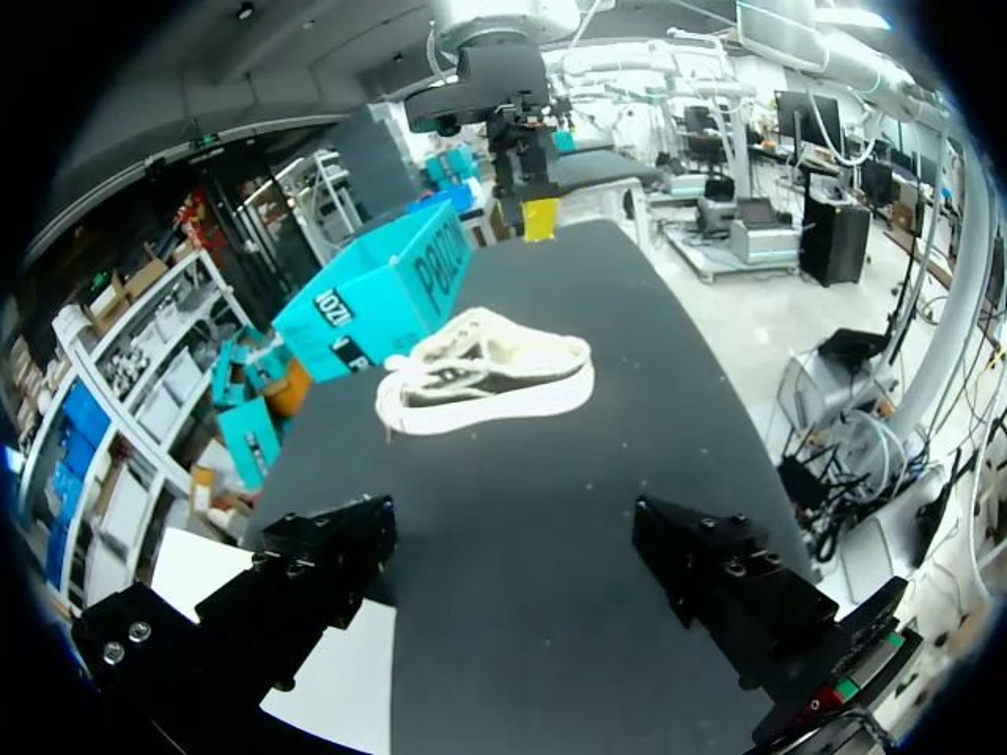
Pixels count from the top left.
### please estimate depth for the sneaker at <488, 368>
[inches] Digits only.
12.5

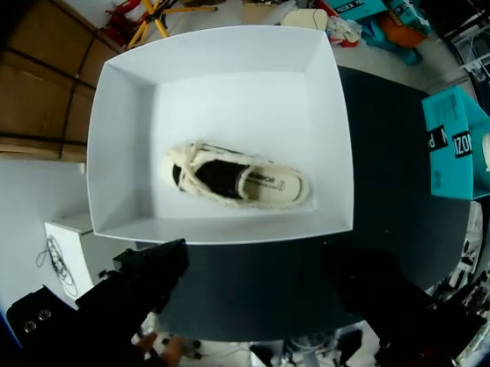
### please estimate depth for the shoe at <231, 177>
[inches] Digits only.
10.8

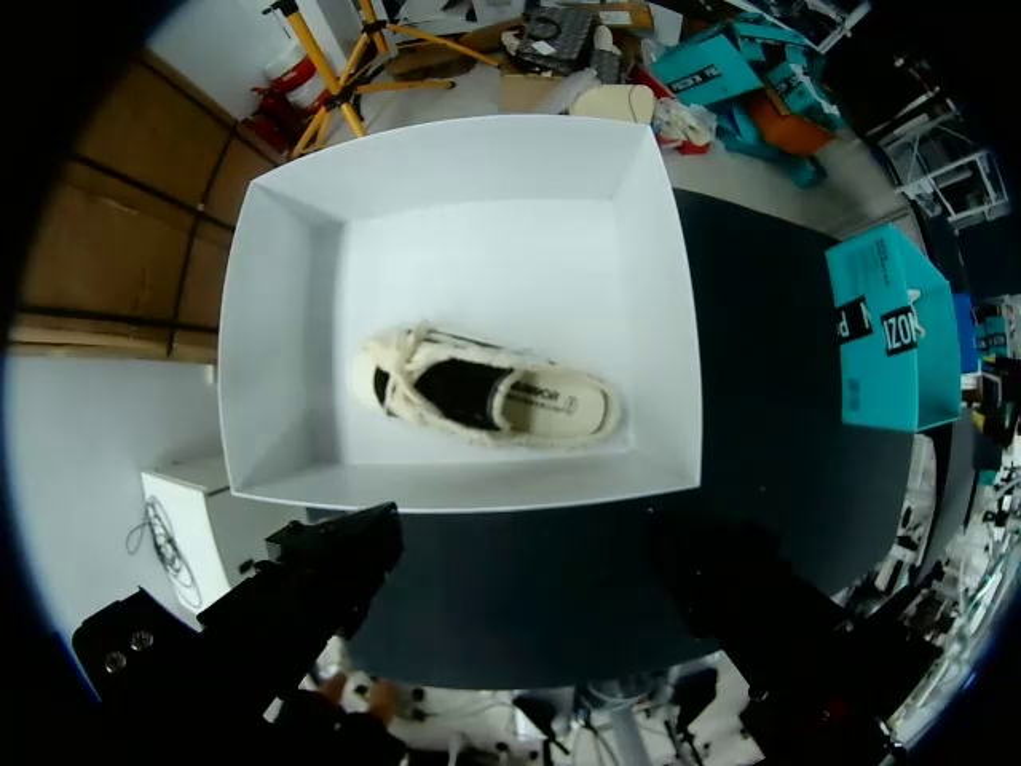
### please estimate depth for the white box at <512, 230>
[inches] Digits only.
13.4

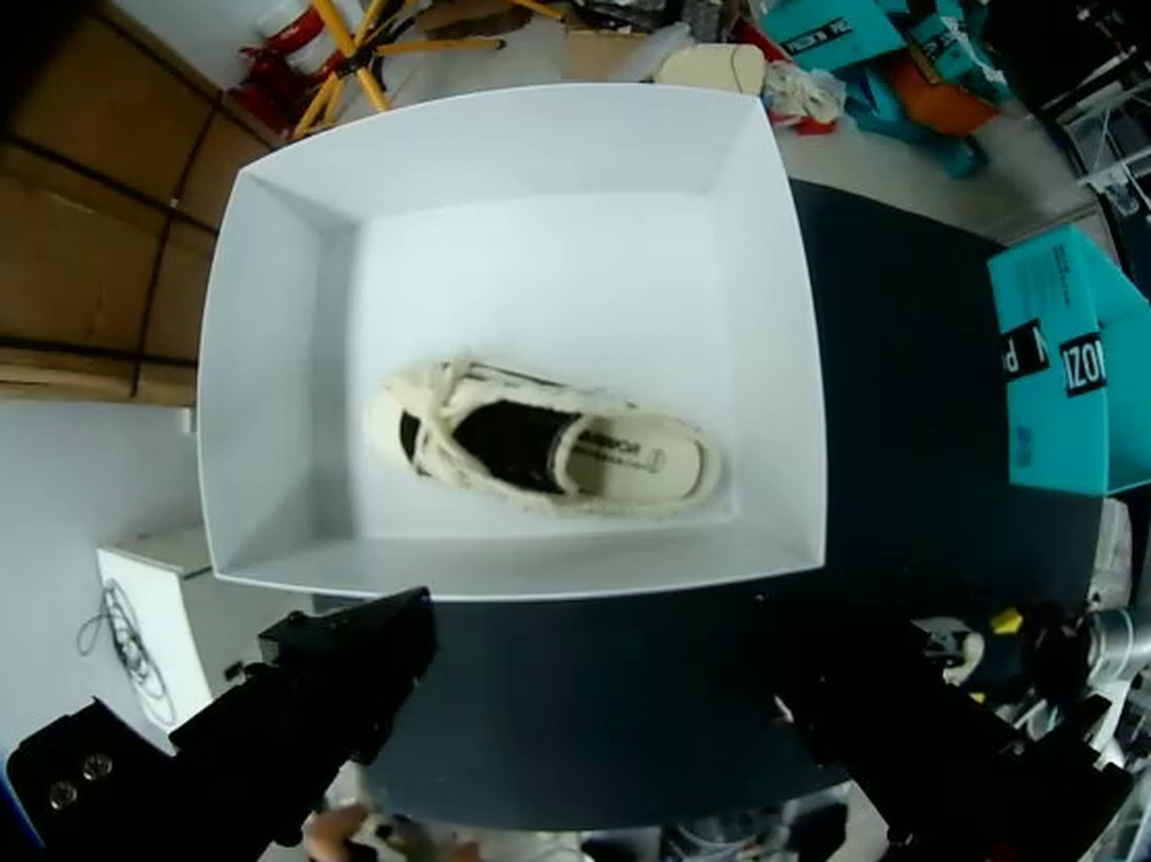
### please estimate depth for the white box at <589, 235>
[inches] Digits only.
13.4

